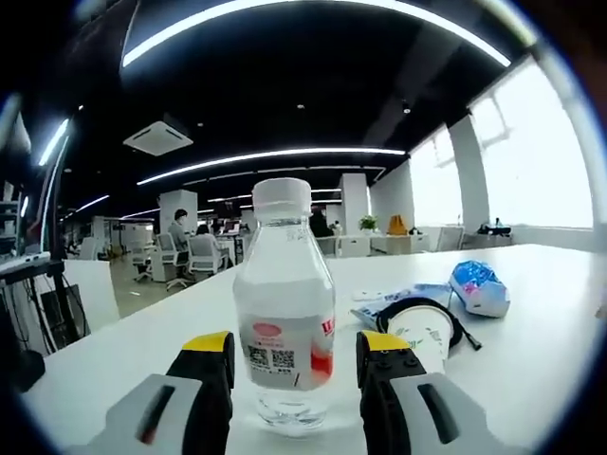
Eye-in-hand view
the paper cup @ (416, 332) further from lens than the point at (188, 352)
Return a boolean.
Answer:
True
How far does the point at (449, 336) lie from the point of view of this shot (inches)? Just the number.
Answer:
5.3
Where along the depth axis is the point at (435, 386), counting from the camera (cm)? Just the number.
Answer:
4.6
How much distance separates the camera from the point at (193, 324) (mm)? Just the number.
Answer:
295
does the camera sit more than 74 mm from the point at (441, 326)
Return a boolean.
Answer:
True
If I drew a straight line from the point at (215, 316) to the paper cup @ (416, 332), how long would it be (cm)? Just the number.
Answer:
33.5
